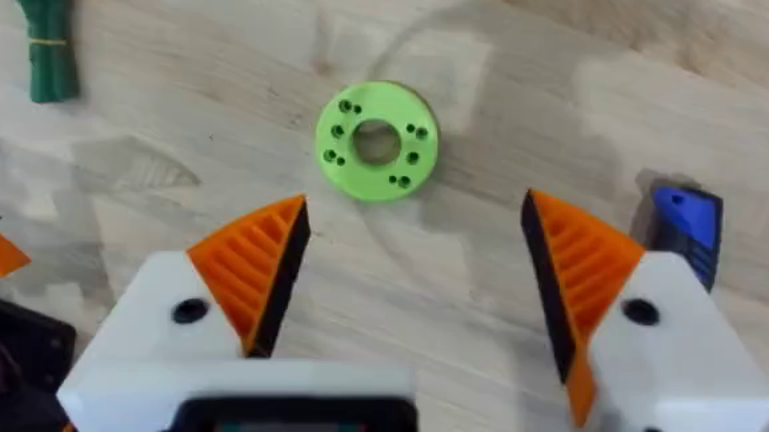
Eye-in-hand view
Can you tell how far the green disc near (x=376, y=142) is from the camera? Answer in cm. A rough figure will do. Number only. 36
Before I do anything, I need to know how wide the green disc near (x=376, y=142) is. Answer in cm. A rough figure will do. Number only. 9
